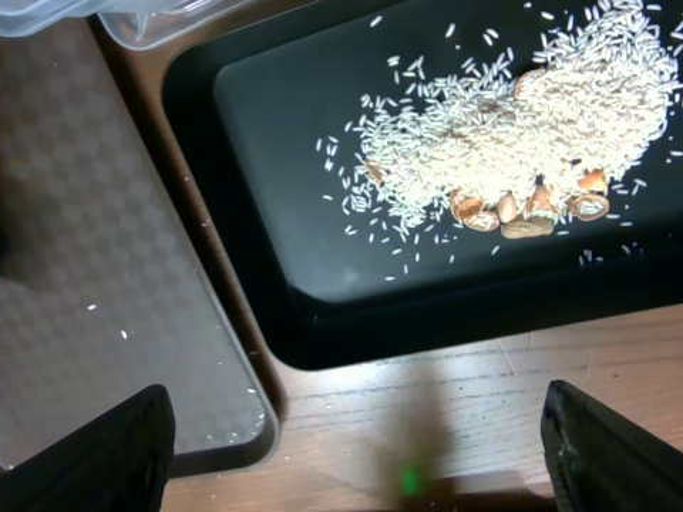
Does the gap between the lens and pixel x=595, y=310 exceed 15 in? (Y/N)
N
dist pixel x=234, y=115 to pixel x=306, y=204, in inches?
roughly 2.5 in
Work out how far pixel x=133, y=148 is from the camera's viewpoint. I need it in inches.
roughly 10.9 in
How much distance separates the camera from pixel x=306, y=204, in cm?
roughly 27.7 cm
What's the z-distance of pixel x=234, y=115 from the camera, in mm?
roughly 261 mm
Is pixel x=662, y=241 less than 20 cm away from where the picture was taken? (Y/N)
N
